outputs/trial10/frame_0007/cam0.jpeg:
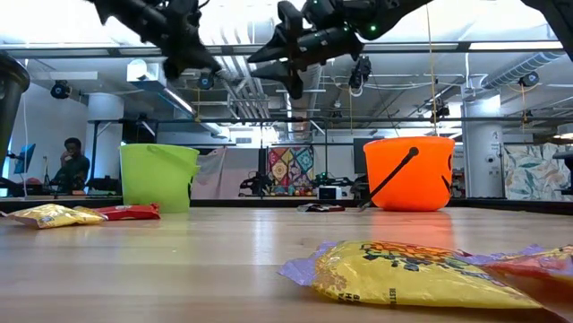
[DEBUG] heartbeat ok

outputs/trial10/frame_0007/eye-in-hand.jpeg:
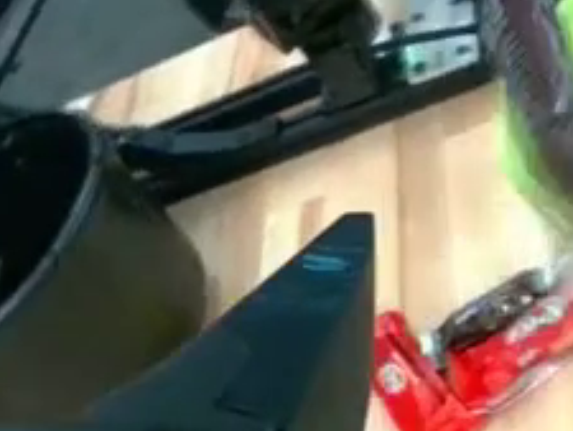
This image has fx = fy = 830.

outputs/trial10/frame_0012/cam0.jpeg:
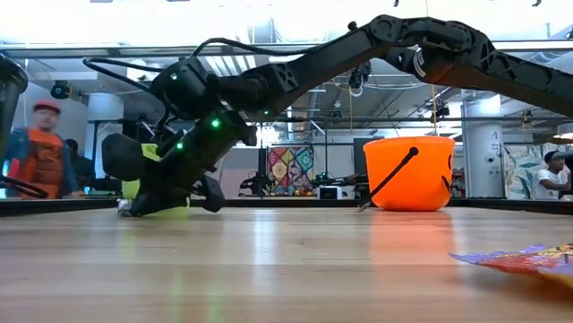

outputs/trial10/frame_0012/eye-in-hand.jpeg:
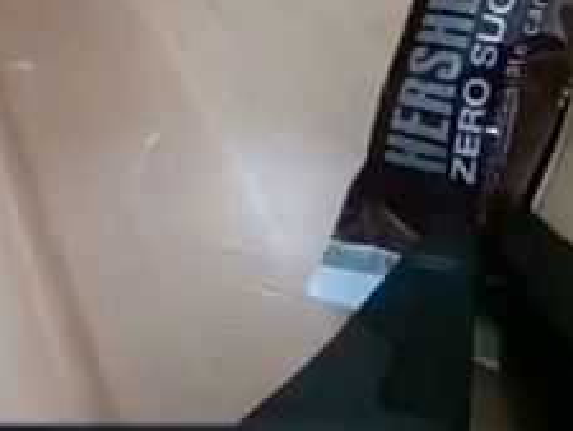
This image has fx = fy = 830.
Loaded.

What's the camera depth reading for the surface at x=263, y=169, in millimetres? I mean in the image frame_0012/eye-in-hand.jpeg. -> 115
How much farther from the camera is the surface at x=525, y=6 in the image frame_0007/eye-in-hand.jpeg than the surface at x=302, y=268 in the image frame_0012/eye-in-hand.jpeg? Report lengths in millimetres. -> 27
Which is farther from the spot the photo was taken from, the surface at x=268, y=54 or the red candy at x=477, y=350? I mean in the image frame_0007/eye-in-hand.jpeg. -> surface at x=268, y=54
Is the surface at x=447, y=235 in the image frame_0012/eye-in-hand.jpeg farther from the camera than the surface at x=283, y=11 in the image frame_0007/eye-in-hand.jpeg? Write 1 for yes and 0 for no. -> 0
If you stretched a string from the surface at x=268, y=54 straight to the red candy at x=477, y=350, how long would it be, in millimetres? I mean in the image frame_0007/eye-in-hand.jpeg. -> 365
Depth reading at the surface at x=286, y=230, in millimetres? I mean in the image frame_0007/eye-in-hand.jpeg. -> 553
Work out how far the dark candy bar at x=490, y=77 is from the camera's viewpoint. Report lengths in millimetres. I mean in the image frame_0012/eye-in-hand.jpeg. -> 99
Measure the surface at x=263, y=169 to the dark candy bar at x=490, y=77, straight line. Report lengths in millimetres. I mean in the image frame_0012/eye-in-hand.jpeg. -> 34
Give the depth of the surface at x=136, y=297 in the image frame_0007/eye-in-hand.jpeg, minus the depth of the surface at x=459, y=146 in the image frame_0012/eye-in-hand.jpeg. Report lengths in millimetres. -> 370
